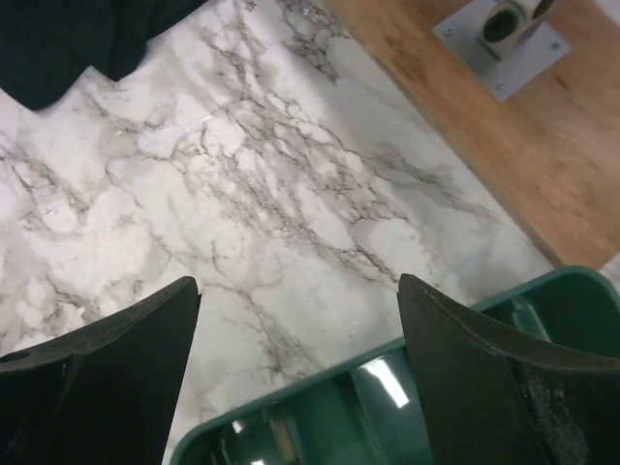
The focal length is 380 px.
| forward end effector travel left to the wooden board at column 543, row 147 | 8.0 in |
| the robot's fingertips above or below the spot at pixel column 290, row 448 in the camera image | above |
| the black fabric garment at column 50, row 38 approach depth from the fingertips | 12.0 in |
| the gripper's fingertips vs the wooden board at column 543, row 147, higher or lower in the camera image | lower |
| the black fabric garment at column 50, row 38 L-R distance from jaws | left by 9.7 in |
